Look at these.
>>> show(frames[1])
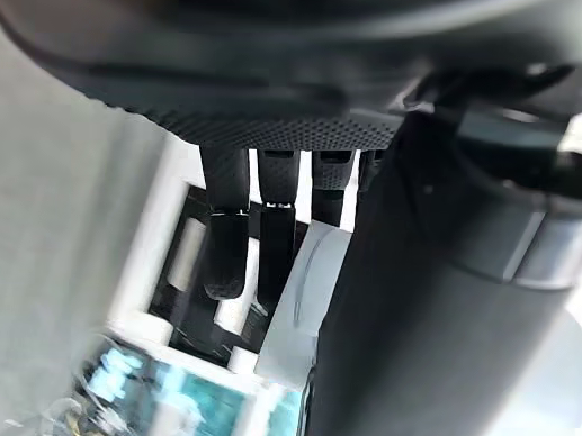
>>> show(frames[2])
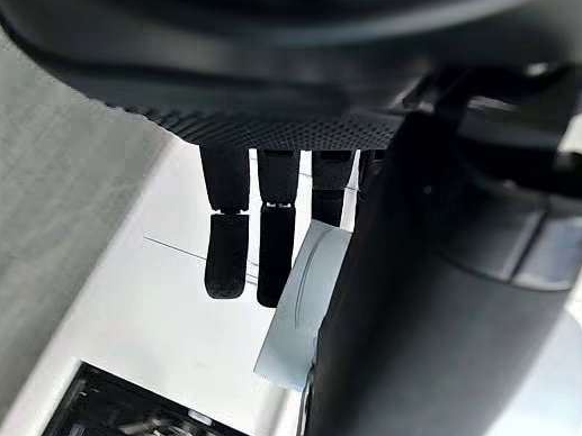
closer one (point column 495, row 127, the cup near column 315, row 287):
point column 495, row 127
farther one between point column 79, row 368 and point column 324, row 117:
point column 79, row 368
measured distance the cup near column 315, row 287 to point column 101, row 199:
118.6 cm
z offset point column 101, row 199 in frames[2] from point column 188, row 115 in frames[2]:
105.1 cm
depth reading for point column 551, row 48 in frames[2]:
4.4 cm
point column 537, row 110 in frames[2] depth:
4.7 cm
